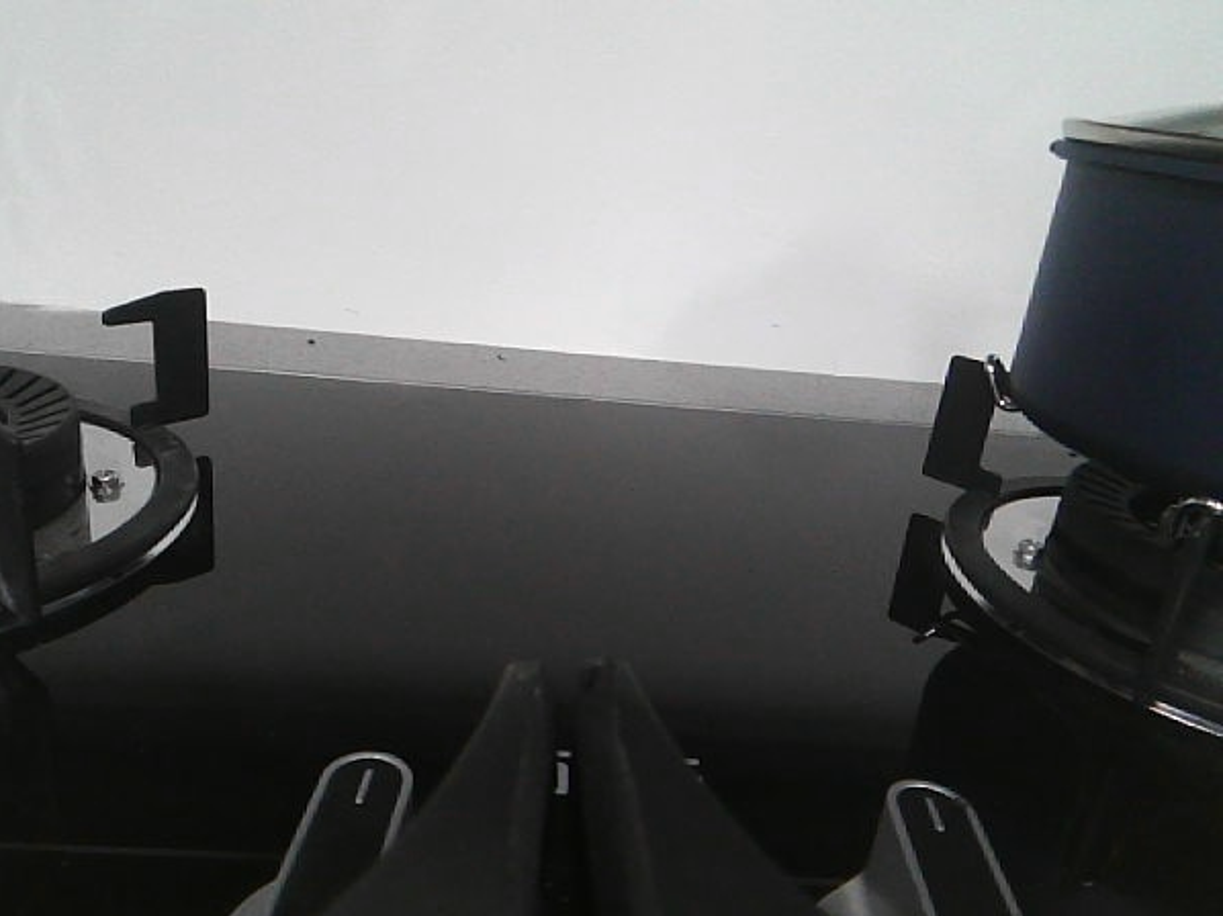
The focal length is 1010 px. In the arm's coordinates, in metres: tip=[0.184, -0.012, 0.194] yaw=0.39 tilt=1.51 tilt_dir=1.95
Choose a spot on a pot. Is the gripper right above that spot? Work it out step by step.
Pot: pixel (1131, 307)
Going straight down, the gripper lands: below the picture
Error right in the picture ≈ 0.152 m
Error up in the picture ≈ 0.170 m
Picture right, in the arm's axes = (cos(yaw), sin(yaw)) = (cos(0.39), sin(0.39)) = (0.925, 0.380)
Picture up, in the arm's axes = (-sin(yaw), cos(yaw)) = (-0.380, 0.925)
Move = error right × picture right + error up × picture up = 0.152 × (0.925, 0.380) + 0.170 × (-0.380, 0.925) = (0.076, 0.215) m
Target = tip + move = (0.184, -0.012) + (0.076, 0.215) = (0.260, 0.203) m
Length of the move = √(0.076² + 0.215²) = 0.228 m
Lined up (within 0.02 m)? 0.228 ≥ 0.02, so no
